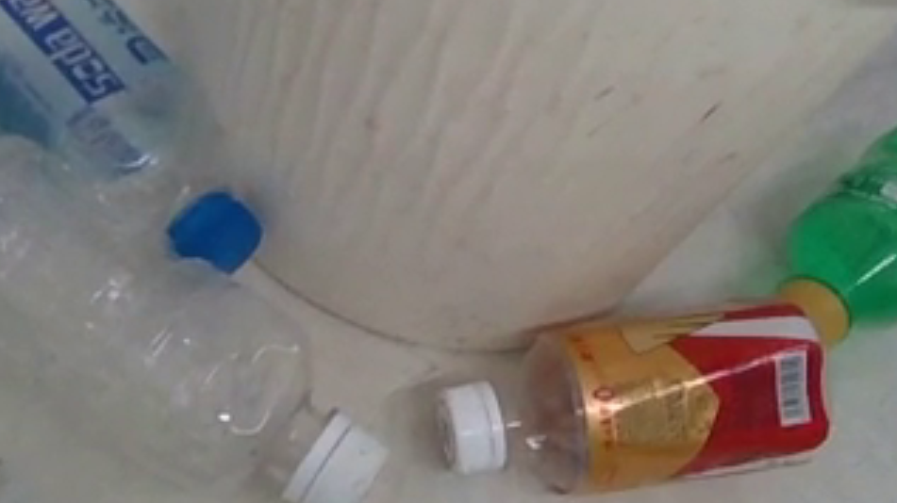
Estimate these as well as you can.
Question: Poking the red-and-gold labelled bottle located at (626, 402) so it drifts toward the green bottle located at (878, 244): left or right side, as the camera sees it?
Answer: left

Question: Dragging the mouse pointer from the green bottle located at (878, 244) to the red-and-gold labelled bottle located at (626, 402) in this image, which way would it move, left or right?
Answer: left

